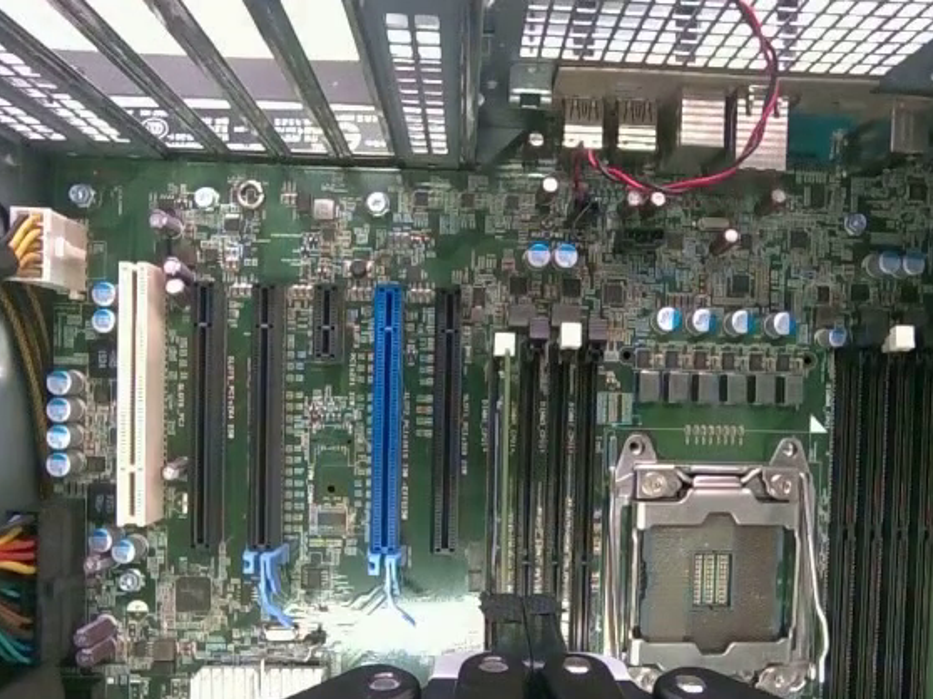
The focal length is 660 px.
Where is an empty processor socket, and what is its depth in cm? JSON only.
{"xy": [711, 577], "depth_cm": 23.6}
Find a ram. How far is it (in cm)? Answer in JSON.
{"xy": [499, 470], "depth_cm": 23.2}
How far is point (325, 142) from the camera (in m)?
0.210
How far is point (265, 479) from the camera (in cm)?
22.4
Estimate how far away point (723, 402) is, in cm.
23.2
